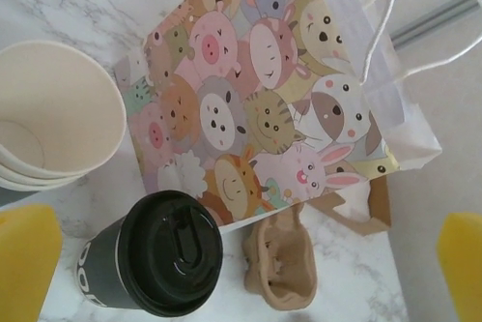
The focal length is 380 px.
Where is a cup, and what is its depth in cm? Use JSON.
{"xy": [154, 262], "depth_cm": 24.9}
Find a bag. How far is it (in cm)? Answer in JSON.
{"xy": [254, 119], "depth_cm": 30.3}
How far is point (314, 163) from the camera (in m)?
0.272
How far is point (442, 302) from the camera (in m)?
0.734
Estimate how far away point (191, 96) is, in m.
0.351
